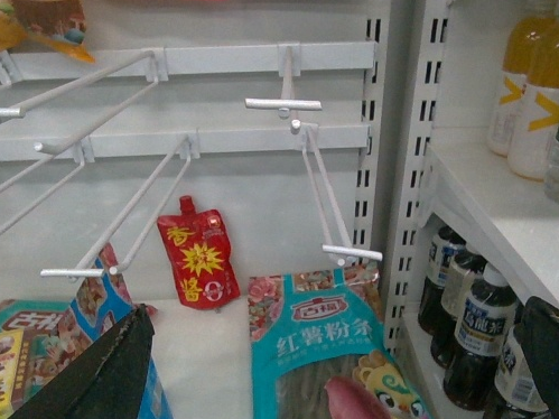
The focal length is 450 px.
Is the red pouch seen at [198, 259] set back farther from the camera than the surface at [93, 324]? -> Yes
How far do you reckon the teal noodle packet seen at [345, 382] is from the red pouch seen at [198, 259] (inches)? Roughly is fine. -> 11
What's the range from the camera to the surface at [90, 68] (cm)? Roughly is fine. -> 51
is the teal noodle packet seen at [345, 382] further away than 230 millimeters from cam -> Yes
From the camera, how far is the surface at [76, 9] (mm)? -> 456
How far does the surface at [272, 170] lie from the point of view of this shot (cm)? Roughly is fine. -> 61
